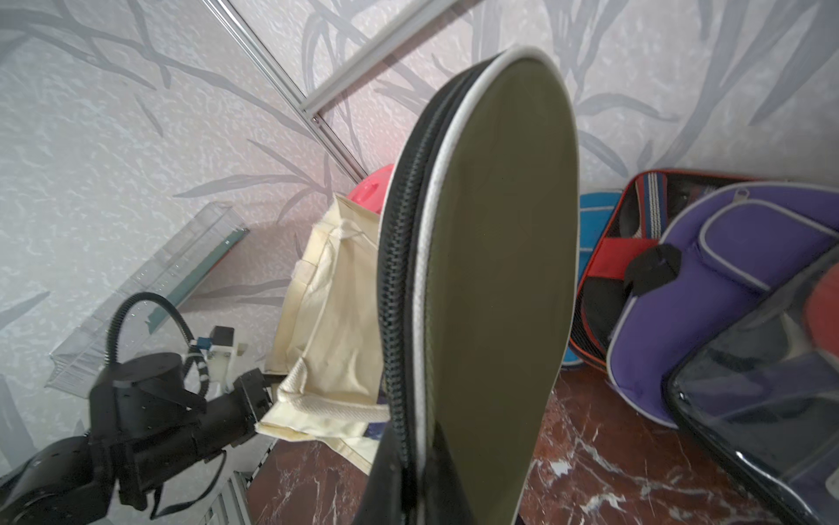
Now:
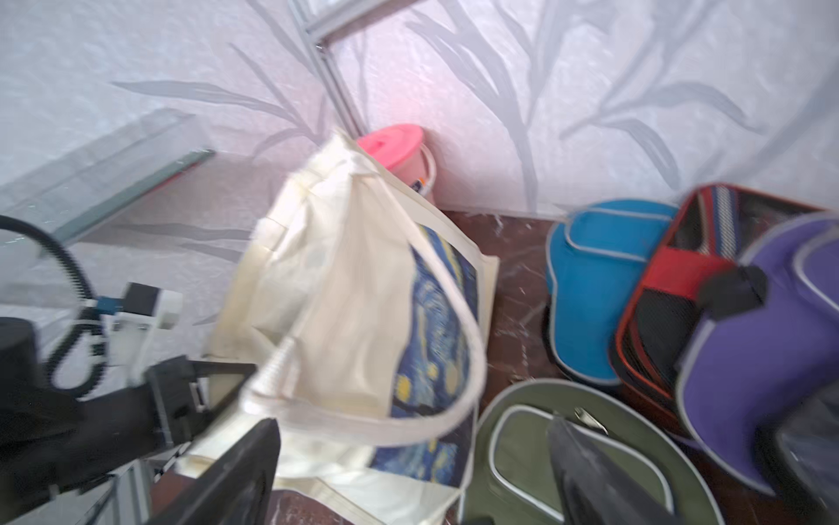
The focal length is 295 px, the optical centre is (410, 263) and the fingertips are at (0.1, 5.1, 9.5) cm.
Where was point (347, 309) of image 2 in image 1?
[338, 336]
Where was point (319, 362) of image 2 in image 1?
[321, 370]
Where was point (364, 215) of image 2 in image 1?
[357, 264]
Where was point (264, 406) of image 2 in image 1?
[288, 397]
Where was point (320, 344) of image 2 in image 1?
[321, 360]
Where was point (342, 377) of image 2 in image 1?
[339, 379]
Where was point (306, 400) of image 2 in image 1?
[314, 394]
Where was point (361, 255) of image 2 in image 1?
[348, 298]
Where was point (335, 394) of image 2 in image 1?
[335, 390]
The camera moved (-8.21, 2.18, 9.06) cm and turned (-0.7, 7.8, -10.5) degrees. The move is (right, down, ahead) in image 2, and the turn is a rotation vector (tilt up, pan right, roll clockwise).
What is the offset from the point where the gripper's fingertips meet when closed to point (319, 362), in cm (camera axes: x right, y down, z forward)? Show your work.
In image 1: (321, 370)
Lens distortion: small
Corrected for the turn = (321, 370) rotated by (0.7, -7.8, 10.5) degrees = (257, 349)
Disparity in x = 257 - 319 = -62 px
Pixels from centre = 257 - 410 = -153 px
Depth = (focal length · move right - pixels from centre · move ahead) / disparity = (295 · (-8.21) - (-153) · 9.06) / (-62) = (-2421.95 - (-1386.18)) / (-62) = -1035.77 / (-62) = 16.7 cm
Right of the camera ≈ -5.2 cm
Down from the camera ≈ 5.1 cm
Offset = (right, down, depth) - fingertips = (-5.2, 5.1, 16.7) - (0.1, 5.1, 9.5) = (-5.3, 0.0, 7.2) cm
If I closed now, would that point be between the fingertips? no
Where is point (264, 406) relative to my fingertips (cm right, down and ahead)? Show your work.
In image 1: (288, 397)
Lens distortion: small
Corrected for the turn = (288, 397) rotated by (0.7, -7.8, 10.5) degrees = (214, 373)
Disparity in x = 214 - 264 = -50 px
Pixels from centre = 214 - 410 = -196 px
Depth = (focal length · move right - pixels from centre · move ahead) / disparity = (295 · (-8.21) - (-196) · 9.06) / (-50) = (-2421.95 - (-1775.76)) / (-50) = -646.19 / (-50) = 12.9 cm
Right of the camera ≈ -6.5 cm
Down from the camera ≈ 5.8 cm
Offset = (right, down, depth) - fingertips = (-6.5, 5.8, 12.9) - (0.1, 5.1, 9.5) = (-6.6, 0.7, 3.4) cm
If I closed now, would that point be between the fingertips? no
